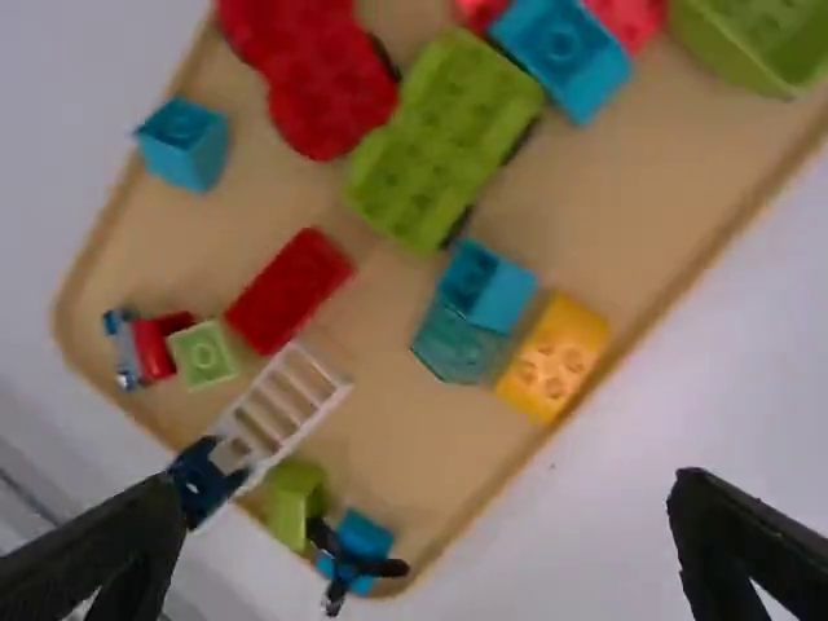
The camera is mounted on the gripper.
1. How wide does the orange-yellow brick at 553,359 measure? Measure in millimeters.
36mm.
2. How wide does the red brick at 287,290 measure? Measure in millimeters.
35mm.
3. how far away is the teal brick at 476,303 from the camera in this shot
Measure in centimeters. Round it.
23cm.
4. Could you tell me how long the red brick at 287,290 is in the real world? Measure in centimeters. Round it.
7cm.
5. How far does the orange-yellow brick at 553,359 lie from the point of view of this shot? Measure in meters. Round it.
0.24m.
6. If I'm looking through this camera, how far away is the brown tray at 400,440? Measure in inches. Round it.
11in.
